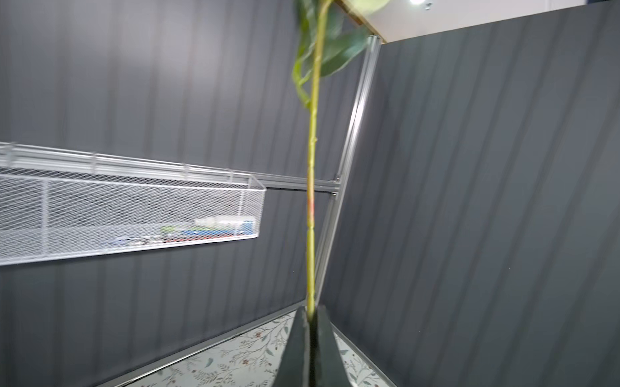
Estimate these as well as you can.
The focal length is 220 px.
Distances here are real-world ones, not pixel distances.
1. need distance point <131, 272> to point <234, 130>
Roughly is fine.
37 cm
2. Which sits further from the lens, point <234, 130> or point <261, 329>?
point <261, 329>
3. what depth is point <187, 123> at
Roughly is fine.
47 cm
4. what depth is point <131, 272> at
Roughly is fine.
48 cm
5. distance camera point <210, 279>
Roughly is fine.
61 cm
